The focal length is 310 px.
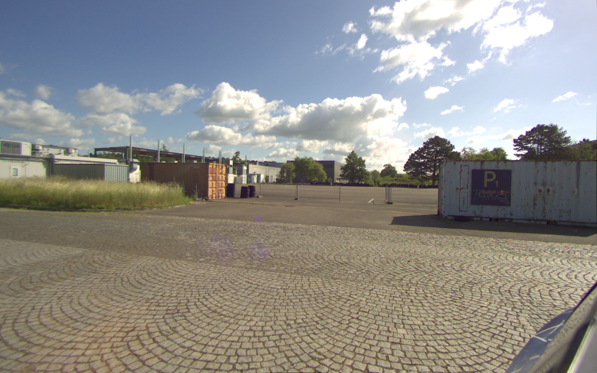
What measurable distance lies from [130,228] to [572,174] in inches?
644

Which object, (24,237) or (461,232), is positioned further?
(461,232)

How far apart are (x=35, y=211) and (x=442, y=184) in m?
18.7

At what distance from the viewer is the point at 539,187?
1260cm

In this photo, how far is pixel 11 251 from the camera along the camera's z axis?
19.8ft

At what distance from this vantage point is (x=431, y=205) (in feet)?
65.1

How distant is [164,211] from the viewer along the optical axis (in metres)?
14.6

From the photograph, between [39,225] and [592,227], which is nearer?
[39,225]

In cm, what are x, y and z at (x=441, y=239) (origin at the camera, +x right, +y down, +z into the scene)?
(407, 151, 856)

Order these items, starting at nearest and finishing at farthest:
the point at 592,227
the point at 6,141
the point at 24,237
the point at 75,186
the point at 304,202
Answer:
1. the point at 24,237
2. the point at 592,227
3. the point at 75,186
4. the point at 304,202
5. the point at 6,141

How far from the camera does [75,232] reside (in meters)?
8.46

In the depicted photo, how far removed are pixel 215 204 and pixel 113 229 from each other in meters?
9.29

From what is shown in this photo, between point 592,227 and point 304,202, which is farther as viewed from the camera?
point 304,202

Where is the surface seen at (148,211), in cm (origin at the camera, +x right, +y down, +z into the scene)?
(-681, 129, 1441)

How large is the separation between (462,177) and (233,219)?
32.9 ft

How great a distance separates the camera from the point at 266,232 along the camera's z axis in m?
8.87

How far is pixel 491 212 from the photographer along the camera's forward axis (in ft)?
43.2

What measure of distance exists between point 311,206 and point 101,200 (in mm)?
11116

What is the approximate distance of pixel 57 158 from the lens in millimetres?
42775

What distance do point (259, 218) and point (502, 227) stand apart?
895cm

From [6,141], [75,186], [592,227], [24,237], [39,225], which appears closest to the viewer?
[24,237]

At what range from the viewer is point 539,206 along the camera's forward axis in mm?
12625

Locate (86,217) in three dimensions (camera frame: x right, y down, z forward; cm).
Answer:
(-816, 129, 1209)
